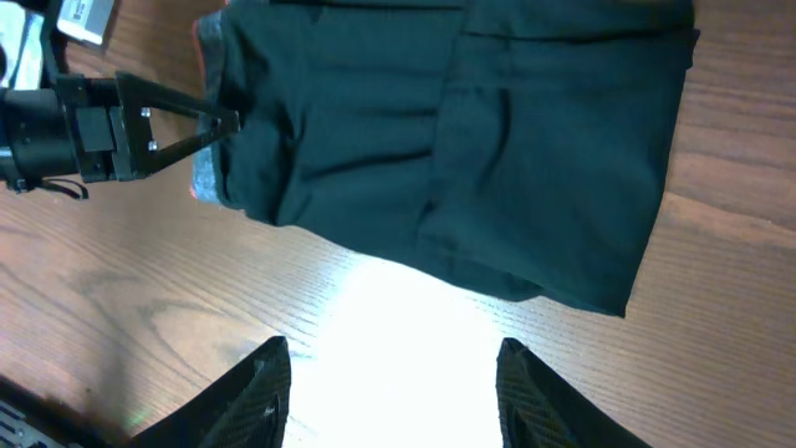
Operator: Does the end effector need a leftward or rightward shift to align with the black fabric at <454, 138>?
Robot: It's right for the black fabric at <454, 138>.
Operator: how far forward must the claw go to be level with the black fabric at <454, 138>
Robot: Around 0.208 m to go.
